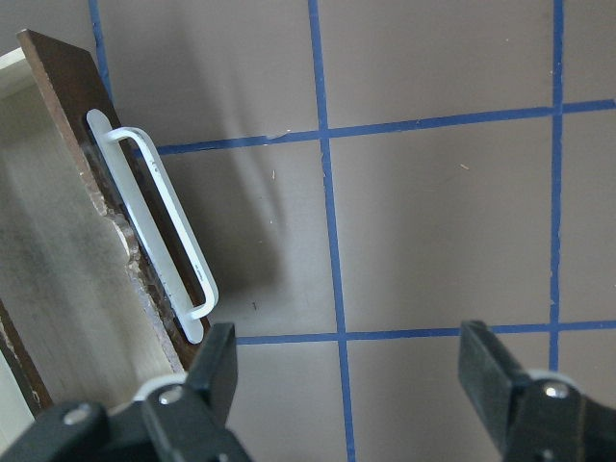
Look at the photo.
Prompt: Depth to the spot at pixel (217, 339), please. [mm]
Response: Roughly 138 millimeters from the viewpoint.

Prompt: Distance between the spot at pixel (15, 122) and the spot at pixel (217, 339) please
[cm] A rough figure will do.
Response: My estimate is 37 centimeters.

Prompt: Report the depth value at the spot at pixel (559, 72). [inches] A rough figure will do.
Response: The depth is 17 inches.

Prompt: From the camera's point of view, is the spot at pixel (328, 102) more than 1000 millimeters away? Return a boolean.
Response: false

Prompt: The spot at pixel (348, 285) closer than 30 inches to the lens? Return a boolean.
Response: true

